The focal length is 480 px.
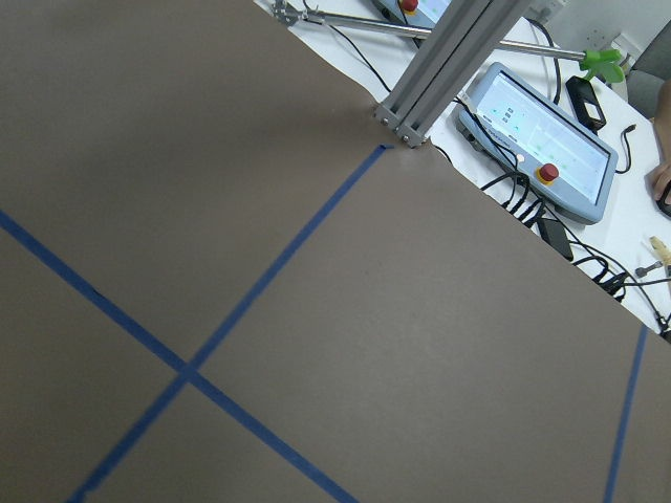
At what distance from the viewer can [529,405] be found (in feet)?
1.624

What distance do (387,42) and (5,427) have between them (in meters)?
0.788

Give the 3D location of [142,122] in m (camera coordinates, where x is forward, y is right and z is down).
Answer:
(0.474, -0.190, -0.125)

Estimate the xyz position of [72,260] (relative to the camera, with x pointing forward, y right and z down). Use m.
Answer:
(0.391, -0.213, 0.008)

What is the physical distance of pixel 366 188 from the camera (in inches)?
21.41

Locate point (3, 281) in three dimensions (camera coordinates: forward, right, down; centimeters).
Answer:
(36.4, -25.1, 2.4)

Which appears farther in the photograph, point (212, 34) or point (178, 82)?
point (212, 34)

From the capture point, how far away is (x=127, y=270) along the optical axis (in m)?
0.403

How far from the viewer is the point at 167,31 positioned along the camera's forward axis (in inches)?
21.17

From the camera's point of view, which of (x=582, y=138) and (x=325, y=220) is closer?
(x=325, y=220)

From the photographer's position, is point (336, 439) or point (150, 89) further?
point (150, 89)

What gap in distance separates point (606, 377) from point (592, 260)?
28.9cm

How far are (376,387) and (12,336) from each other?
0.293 m

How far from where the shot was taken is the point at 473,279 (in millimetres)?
543

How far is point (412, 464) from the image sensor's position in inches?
16.52

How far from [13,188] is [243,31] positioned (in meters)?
0.320

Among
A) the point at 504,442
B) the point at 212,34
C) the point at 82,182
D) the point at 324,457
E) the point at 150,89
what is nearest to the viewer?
the point at 324,457

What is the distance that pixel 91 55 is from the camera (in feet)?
1.597

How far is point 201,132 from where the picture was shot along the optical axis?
495 mm

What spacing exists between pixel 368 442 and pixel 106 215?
0.978 ft

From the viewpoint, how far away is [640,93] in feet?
4.703

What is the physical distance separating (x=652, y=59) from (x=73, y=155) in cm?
169.2

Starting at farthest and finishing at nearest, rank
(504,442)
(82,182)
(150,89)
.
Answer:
(150,89) → (504,442) → (82,182)
